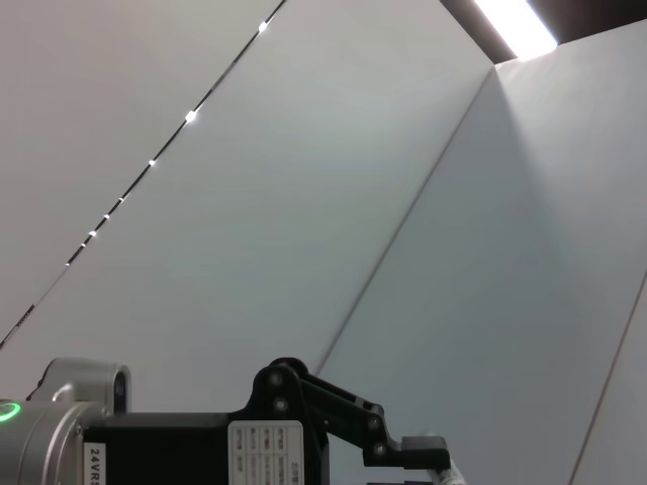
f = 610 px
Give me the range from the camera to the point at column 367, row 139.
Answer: 977 mm.
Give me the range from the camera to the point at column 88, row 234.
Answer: 752 mm.
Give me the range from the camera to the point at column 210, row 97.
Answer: 856 mm.
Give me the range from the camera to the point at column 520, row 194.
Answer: 832 mm.
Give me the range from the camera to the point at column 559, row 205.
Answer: 764 mm.
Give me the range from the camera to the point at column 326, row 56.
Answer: 957 mm.
